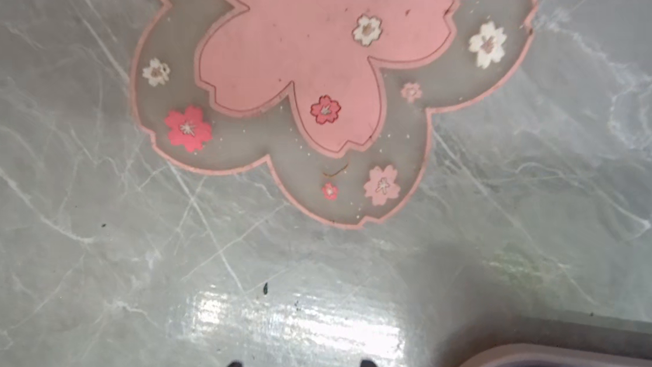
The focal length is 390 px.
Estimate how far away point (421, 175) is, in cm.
15.7
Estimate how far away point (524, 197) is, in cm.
15.9
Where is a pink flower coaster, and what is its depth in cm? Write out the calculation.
Pixel: (344, 17)
Opposite edges: (152, 21), (529, 21)
Size in pixels = 529 - 152 = 377 px
Real size ~ 14.2 cm
Depth = focal length * real size / size in pixels = 390 * 14.2 / 377 = 14.7 cm
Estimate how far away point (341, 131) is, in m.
0.15
